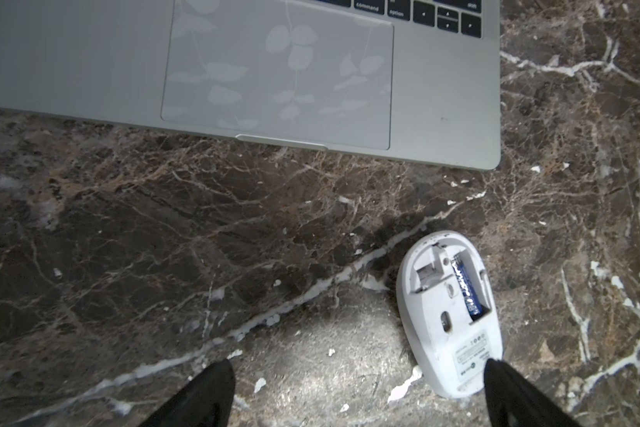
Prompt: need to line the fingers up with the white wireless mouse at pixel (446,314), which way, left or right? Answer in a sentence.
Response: Horizontally, the white wireless mouse at pixel (446,314) is offset from the gripper to the right.

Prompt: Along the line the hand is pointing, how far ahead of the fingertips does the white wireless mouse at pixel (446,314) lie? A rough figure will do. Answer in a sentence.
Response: Along where the gripper points, the separation between its tips and the white wireless mouse at pixel (446,314) is 0.05m.

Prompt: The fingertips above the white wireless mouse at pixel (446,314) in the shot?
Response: No.

